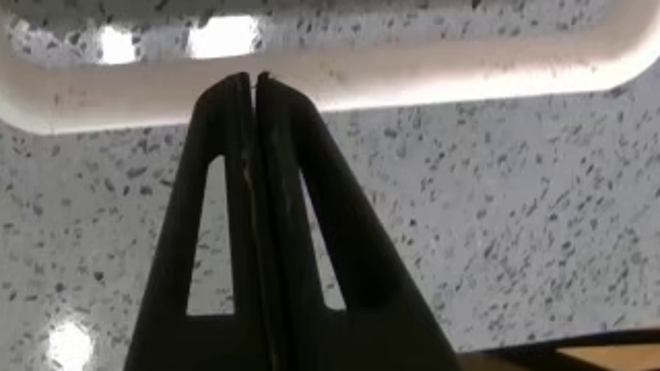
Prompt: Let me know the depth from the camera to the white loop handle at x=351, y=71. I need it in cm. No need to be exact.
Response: 14 centimetres

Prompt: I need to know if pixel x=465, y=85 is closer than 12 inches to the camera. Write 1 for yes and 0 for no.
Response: 1

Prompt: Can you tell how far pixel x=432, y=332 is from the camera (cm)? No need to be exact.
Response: 8 centimetres

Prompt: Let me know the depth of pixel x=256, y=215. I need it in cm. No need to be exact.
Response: 10 centimetres

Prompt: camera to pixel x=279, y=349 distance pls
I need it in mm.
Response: 82 millimetres

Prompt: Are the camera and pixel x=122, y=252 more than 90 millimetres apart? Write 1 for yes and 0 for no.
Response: 1

